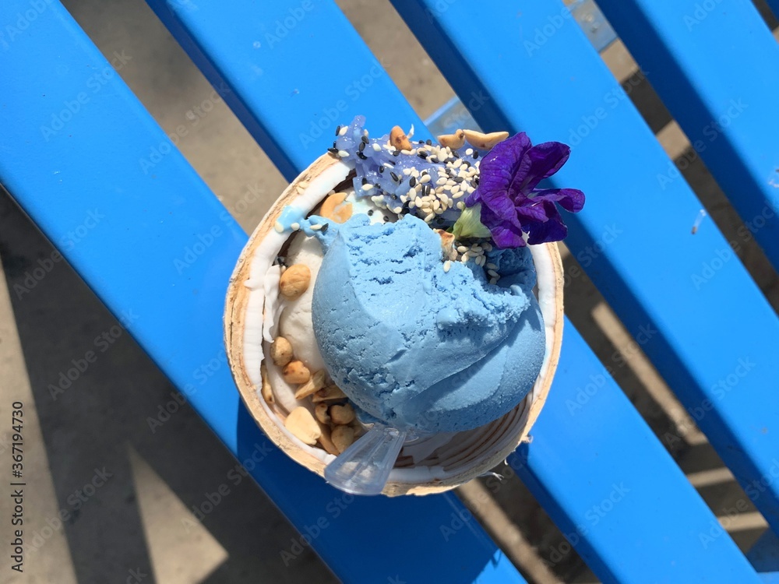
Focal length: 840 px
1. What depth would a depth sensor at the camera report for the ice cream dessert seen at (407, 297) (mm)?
256 mm.
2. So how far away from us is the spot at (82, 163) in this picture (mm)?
310 mm.
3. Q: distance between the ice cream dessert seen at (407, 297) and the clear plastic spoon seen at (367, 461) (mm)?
61 mm.
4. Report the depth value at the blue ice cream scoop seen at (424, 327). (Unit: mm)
253 mm.
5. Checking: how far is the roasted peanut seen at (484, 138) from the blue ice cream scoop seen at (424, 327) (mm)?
69 mm.
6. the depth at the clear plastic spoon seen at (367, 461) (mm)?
278 mm.
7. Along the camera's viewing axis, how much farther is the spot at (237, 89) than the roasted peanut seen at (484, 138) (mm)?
44 mm.
